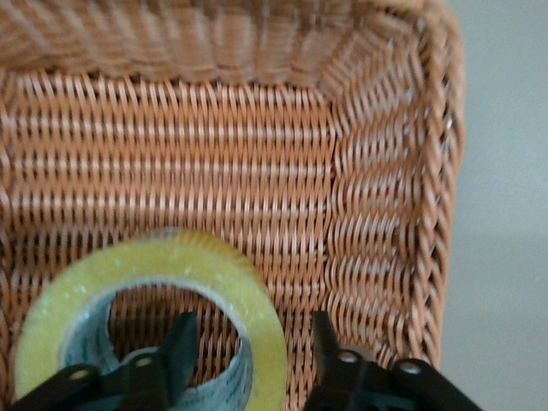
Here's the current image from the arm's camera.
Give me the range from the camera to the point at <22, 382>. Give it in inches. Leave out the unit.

5.1

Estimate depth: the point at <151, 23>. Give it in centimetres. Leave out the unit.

14.7

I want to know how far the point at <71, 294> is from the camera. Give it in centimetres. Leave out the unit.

13.0

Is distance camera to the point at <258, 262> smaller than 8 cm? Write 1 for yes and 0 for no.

0

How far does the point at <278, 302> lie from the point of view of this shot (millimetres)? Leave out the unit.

190

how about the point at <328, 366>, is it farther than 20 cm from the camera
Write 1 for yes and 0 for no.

0

